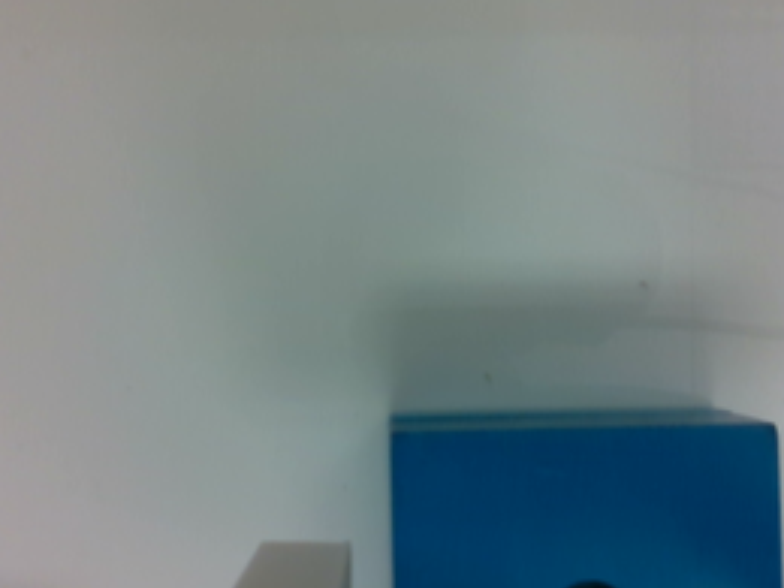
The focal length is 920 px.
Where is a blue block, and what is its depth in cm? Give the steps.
Location: (646, 514)
Endpoints: (396, 548), (779, 548)
Size in pixels = 779 − 396 = 383 px
True size ≈ 6.8 cm
Distance = focal length × true size ÷ size in pixels = 920 × 6.8 ÷ 383 = 16.3 cm
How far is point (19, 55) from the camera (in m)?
0.189
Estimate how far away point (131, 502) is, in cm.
19.0
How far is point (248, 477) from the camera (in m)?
0.191
